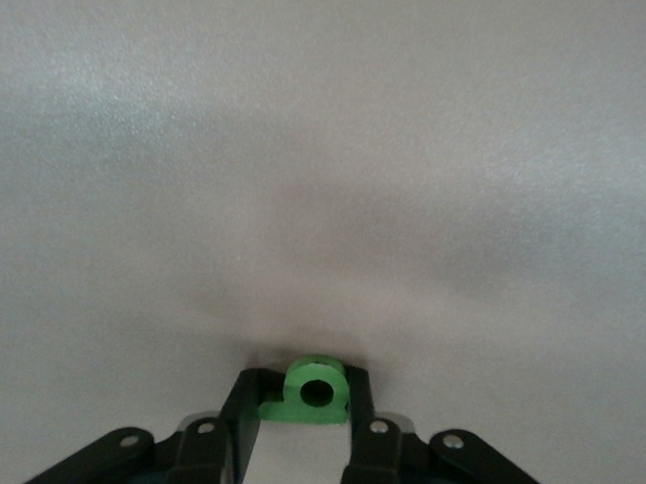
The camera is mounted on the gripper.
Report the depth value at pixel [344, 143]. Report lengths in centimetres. 14 cm
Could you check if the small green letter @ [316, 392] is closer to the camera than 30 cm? yes
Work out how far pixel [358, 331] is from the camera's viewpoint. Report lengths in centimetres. 15 cm
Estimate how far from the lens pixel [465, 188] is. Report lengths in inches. 5 in
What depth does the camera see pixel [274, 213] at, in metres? 0.14 m
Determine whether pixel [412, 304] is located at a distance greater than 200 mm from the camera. no
